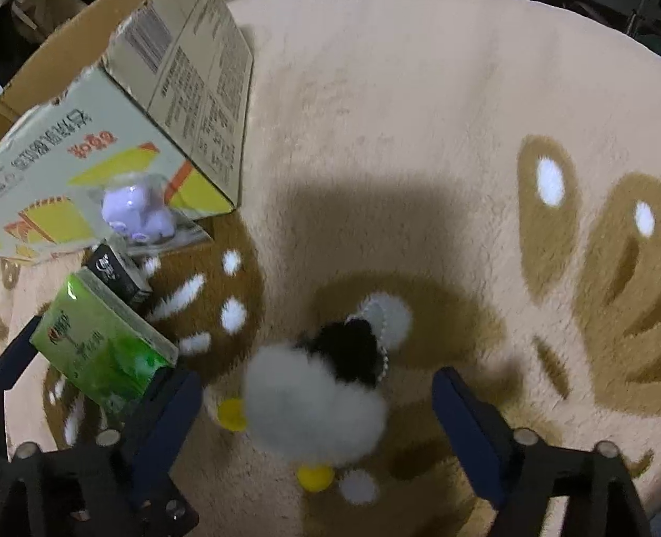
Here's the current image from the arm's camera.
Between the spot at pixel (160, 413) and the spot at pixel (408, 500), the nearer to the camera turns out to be the spot at pixel (160, 413).
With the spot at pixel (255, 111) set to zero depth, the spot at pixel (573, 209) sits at -5.0 centimeters.
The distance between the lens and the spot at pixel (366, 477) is 13.2 centimeters.
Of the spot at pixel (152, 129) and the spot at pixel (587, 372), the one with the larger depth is the spot at pixel (587, 372).
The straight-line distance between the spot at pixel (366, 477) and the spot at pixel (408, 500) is 2.5 centimeters.
